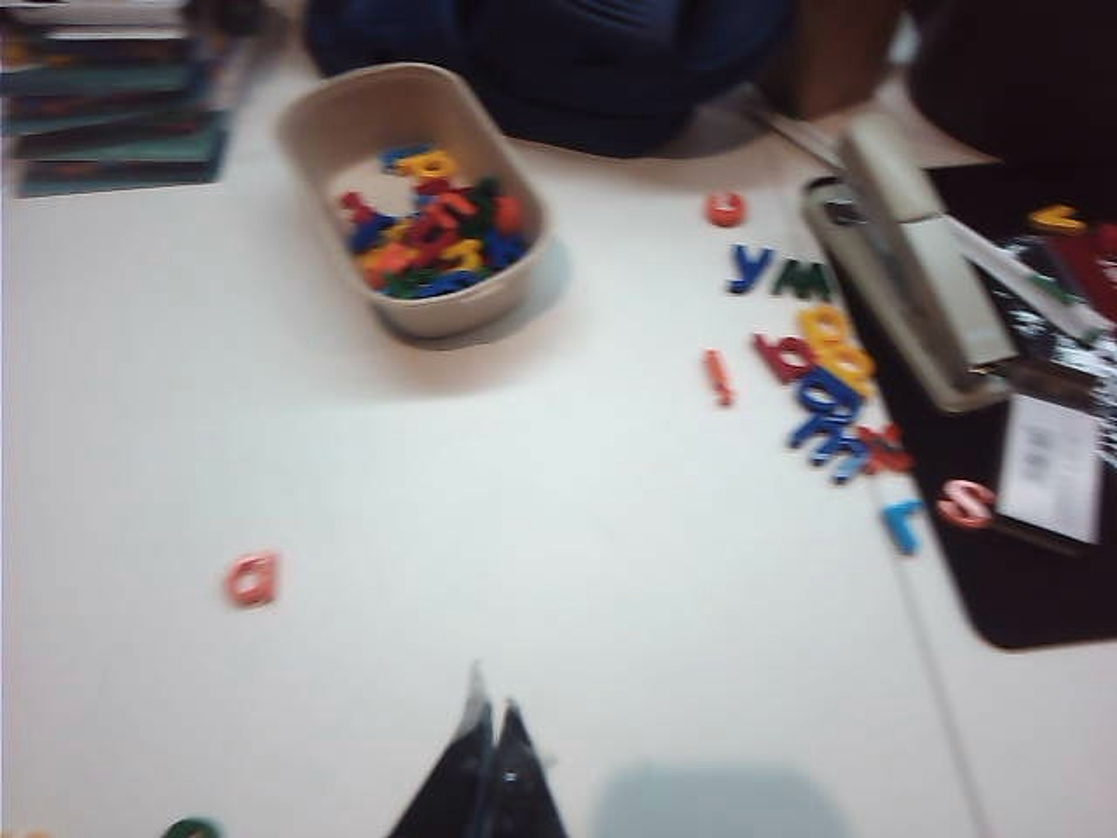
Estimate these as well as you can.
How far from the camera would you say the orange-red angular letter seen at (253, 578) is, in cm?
35.6

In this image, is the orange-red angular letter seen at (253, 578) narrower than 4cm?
yep

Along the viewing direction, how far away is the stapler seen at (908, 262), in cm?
39.6

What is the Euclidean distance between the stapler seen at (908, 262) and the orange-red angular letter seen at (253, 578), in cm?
34.6

